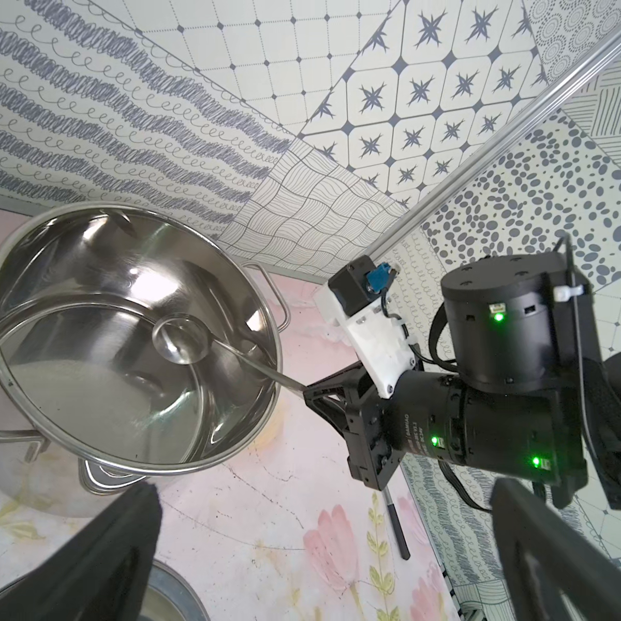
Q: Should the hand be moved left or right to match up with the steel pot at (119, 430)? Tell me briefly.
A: For alignment with the steel pot at (119, 430), the direction of travel is left.
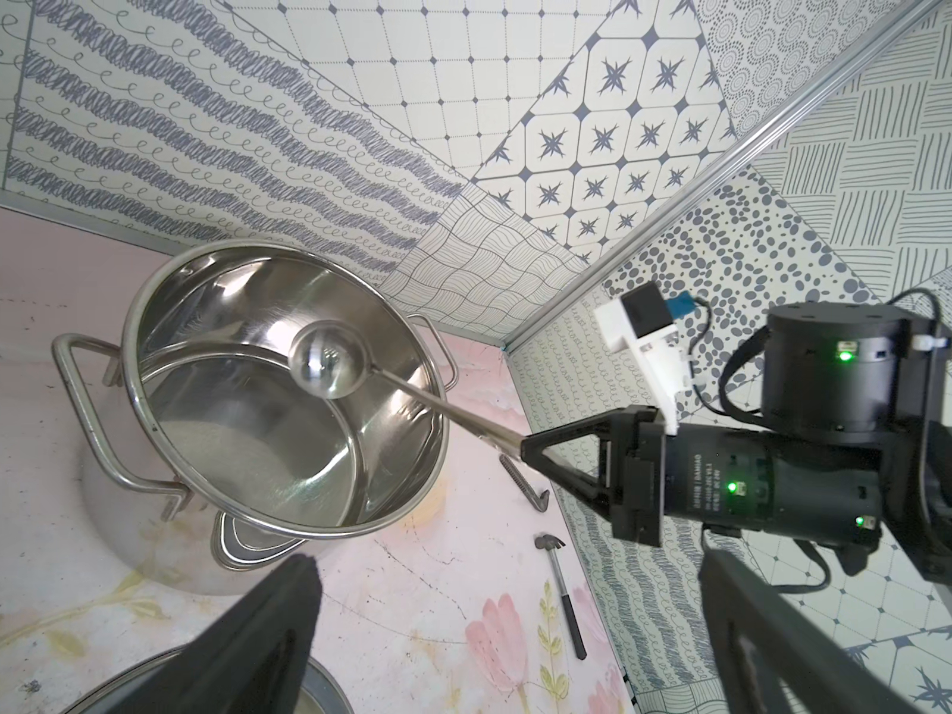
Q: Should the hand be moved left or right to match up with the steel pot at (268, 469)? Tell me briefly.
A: For alignment with the steel pot at (268, 469), the direction of travel is left.
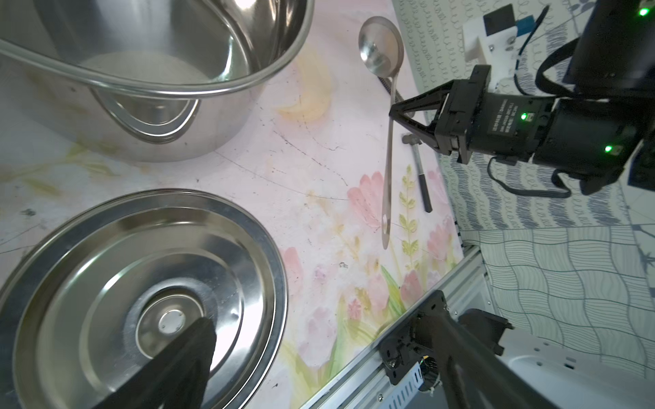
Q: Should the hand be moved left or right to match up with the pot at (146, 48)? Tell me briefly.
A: For alignment with the pot at (146, 48), the direction of travel is left.
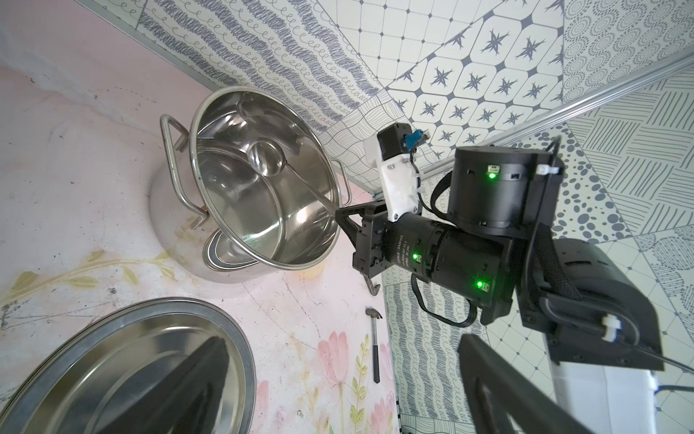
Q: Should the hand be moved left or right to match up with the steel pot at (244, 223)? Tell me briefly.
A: For alignment with the steel pot at (244, 223), the direction of travel is left.
